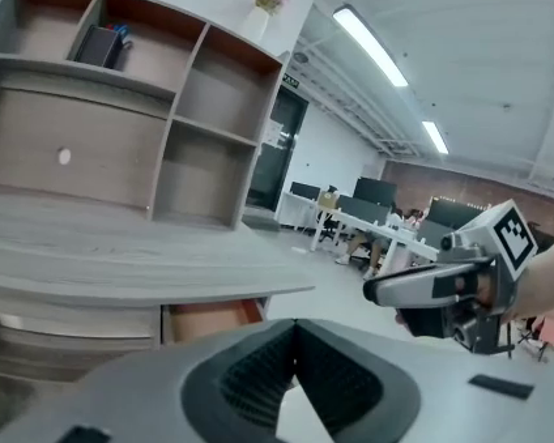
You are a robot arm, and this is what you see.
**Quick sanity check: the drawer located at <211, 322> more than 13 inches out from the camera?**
nope

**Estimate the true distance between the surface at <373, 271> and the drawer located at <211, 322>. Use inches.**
63.4 inches

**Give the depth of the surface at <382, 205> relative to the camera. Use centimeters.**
136.1 centimeters

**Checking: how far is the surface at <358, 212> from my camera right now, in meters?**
1.504 meters

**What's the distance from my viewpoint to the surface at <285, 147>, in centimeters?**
229.6 centimeters

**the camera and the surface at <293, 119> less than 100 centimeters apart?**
nope

